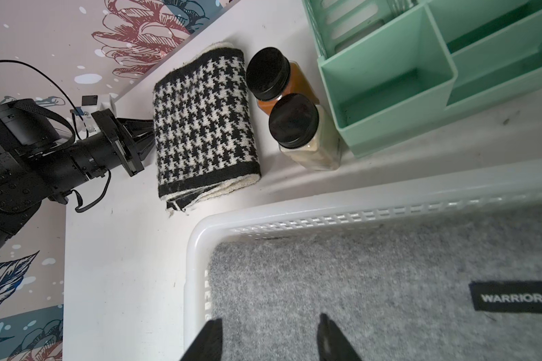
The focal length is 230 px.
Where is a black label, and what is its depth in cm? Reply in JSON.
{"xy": [514, 297], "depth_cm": 13.2}
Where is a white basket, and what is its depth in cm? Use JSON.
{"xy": [427, 193], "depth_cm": 14.3}
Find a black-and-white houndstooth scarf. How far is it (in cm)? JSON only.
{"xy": [208, 164], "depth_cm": 31.8}
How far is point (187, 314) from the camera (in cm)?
22.9
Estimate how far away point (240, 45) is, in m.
0.372
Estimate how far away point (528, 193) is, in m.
0.126
